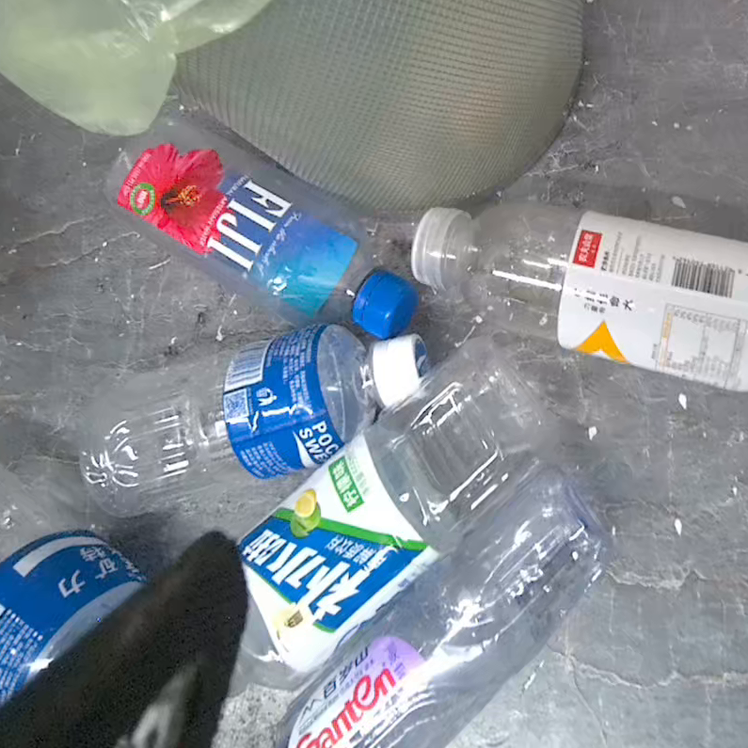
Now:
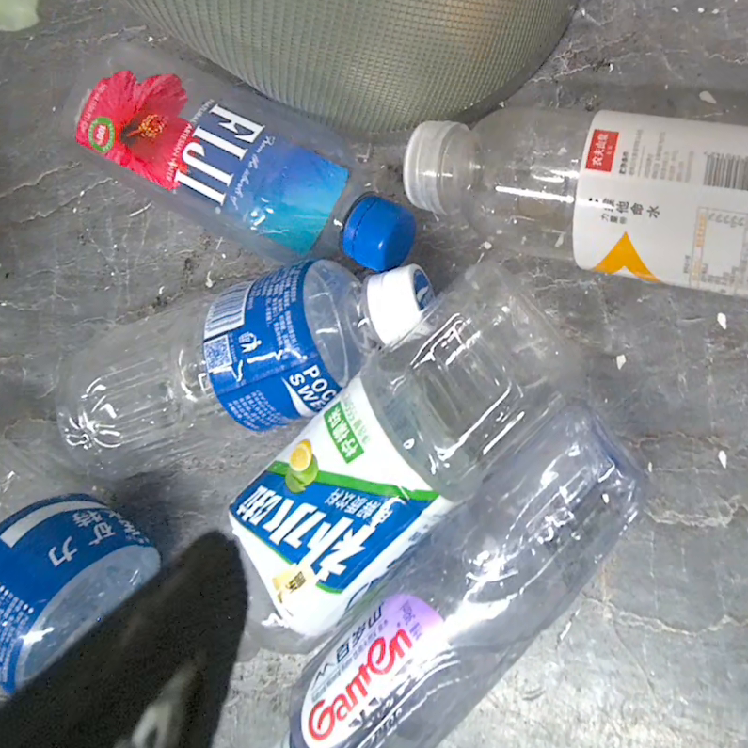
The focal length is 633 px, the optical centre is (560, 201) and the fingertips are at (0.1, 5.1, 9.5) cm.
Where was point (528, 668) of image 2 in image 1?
[494, 715]
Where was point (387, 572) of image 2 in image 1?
[374, 615]
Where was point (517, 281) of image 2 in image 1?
[504, 354]
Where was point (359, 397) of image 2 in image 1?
[362, 452]
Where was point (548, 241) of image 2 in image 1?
[533, 319]
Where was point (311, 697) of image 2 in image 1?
[298, 730]
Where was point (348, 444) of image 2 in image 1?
[350, 495]
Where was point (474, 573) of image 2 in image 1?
[454, 619]
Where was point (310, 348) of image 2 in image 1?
[320, 405]
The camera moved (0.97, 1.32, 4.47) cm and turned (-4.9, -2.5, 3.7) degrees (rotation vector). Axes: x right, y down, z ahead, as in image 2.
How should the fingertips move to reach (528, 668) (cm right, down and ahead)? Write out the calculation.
Same point in image 1: (494, 715)
Lens distortion: small, but non-square pixels can throw off triangulation
Depth by eye ~ 27.6 cm
Right of the camera ~ -1.4 cm
Down from the camera ~ 19.0 cm
From the fingertips = (right, down, depth) - fingertips = (-1.4, 19.0, 27.6) - (0.1, 5.1, 9.5) = (-1.5, 13.9, 18.1) cm
Between the fingers? no
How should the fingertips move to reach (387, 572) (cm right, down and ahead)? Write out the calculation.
Same point in image 1: (374, 615)
Lens distortion: small
With the camera's turn undone = (374, 615) rotated by (4.9, 2.5, -3.7) degrees = (436, 547)
Disparity in x = 436 - 387 = 49 px
Pixels from centre = 436 - 560 = -124 px
Depth = (focal length * move right - pixels from centre * move ahead) / disparity = (633 * 0.97 - (-124) * 4.47) / 49 = (614.01 - (-554.28)) / 49 = 1168.29 / 49 = 23.8 cm
Right of the camera ~ -6.5 cm
Down from the camera ~ 13.0 cm
From the fingertips = (right, down, depth) - fingertips = (-6.5, 13.0, 23.8) - (0.1, 5.1, 9.5) = (-6.6, 7.9, 14.3) cm
Between the fingers? no
